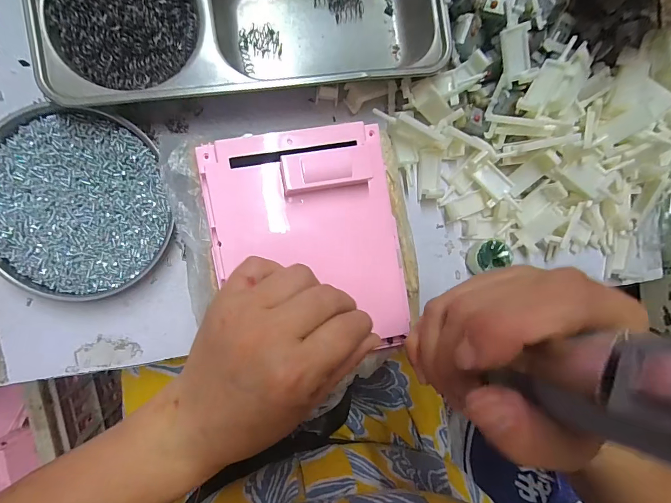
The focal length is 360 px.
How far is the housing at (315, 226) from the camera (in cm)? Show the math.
Opposite edges: (350, 122), (386, 347)
True size ≈ 15.3 cm
Apparent size = √((386 − 350)² + (347 − 122)²) = 228 px
Distance from the camera = focal length × true size ÷ apparent size = 360 × 15.3 ÷ 228 = 24.2 cm
